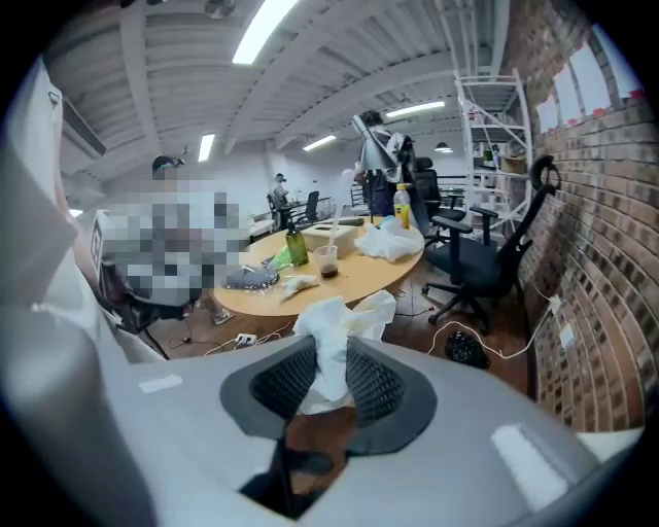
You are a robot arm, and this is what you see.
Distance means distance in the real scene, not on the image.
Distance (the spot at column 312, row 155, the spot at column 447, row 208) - 4.87 m
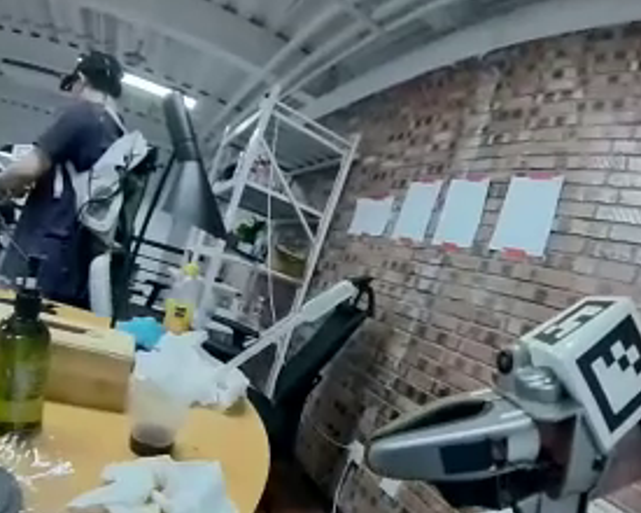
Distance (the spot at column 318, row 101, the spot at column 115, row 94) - 2.26 m
